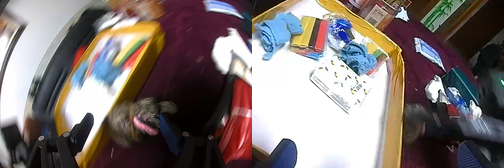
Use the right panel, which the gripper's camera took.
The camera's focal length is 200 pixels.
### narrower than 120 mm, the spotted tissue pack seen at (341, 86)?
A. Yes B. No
A

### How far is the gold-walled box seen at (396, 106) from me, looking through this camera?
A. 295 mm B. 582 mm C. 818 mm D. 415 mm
A

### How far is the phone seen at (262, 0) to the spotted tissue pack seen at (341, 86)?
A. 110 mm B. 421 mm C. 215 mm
C

